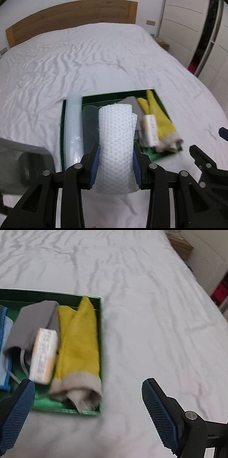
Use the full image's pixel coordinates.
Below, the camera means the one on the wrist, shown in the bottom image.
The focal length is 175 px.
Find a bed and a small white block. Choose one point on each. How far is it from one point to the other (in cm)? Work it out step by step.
Bed: at (58, 242), depth ≈ 44.8 cm
Small white block: at (44, 357), depth ≈ 17.8 cm
Difference across the image ≈ 29.0 cm
Depth difference = 44.8 - 17.8 = 27.0 cm
Total distance = √(difference across the image² + depth difference²) = √(29.0² + 27.0²) = 39.6 cm
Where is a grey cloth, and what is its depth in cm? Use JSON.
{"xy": [33, 323], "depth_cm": 20.8}
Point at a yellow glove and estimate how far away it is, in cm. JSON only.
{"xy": [77, 340], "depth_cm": 20.2}
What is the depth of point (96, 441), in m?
0.168
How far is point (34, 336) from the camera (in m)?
0.197
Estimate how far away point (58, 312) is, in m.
0.237
